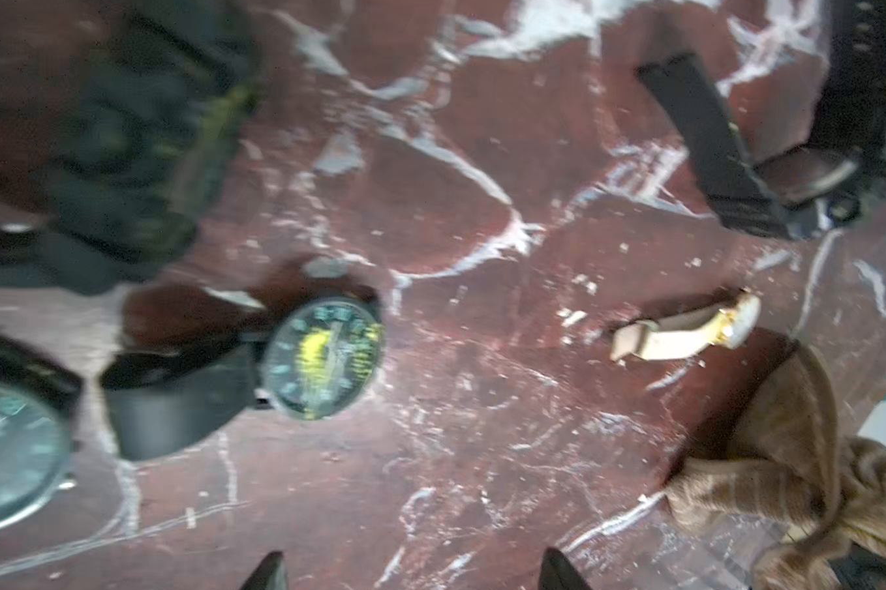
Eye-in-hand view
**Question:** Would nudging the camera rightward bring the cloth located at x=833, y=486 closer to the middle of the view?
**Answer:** Yes

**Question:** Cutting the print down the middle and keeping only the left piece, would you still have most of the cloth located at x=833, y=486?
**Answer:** No

